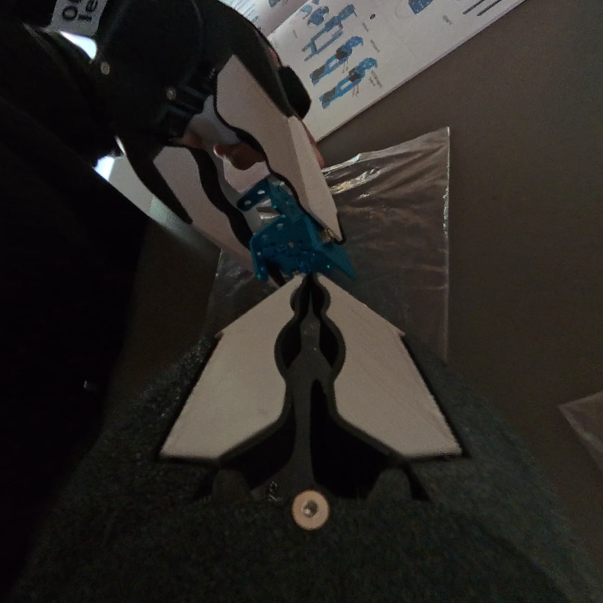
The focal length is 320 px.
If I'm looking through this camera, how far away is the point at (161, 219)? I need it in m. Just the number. 0.352
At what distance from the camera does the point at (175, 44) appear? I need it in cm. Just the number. 16.1
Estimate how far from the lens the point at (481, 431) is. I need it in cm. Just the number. 6.6
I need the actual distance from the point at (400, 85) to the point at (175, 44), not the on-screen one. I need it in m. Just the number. 0.157
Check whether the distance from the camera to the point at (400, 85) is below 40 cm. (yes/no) Yes.
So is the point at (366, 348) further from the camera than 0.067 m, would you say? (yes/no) Yes.
